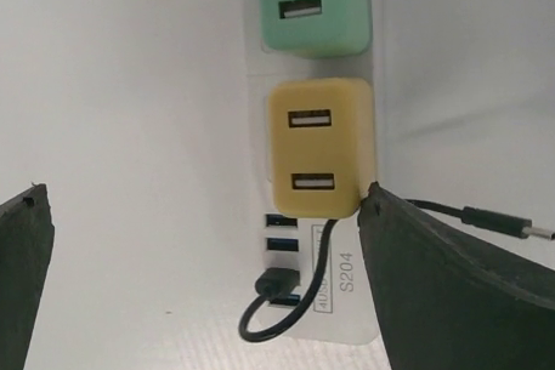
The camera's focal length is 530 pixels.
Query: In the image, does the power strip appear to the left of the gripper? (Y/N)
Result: N
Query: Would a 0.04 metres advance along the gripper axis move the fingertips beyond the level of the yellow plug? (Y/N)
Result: Y
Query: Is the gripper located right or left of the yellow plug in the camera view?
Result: left
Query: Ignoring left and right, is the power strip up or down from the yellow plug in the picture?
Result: down
